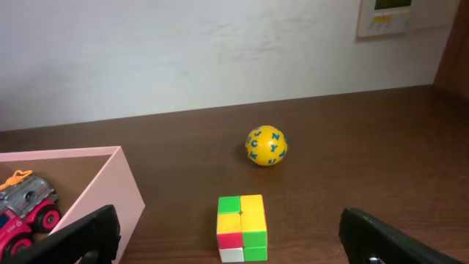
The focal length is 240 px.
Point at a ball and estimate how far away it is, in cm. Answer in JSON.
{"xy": [266, 145], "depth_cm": 35.5}
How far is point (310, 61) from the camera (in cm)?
58.4
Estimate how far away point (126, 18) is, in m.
0.516
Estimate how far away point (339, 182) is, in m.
0.344
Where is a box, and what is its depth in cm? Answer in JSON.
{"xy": [64, 166], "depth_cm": 29.2}
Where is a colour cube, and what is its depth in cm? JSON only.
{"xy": [242, 226], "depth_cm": 23.3}
